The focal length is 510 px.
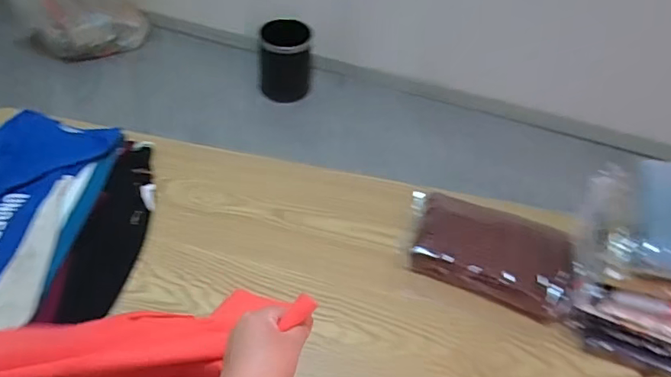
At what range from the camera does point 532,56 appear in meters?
2.340

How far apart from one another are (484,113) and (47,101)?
6.416 feet

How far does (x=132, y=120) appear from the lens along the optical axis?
2.183 metres

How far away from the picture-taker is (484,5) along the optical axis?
2221 millimetres

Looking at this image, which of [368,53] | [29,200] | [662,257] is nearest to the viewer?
[662,257]

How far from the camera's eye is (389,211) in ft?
2.844

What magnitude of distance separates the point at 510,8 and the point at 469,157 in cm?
64.4

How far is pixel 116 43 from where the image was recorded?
241.4 cm

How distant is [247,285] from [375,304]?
19.8 cm

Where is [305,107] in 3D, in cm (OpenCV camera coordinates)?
(-13.7, -35.0, 228.6)

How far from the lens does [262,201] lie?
892mm

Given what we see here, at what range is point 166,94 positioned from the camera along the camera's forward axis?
89.50 inches

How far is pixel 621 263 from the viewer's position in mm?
644

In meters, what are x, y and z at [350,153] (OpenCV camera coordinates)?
(0.062, -0.151, 2.275)

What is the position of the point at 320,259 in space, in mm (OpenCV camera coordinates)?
(-26, 116, 811)

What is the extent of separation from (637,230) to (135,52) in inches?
92.76

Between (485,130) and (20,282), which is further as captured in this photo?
(485,130)

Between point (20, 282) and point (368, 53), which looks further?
point (368, 53)

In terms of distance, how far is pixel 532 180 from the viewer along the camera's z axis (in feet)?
7.208

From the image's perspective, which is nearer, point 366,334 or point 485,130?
point 366,334

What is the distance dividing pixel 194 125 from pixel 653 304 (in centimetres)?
190.2

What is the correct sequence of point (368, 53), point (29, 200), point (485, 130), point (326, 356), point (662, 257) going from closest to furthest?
point (662, 257), point (326, 356), point (29, 200), point (485, 130), point (368, 53)

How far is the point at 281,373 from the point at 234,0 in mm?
2498
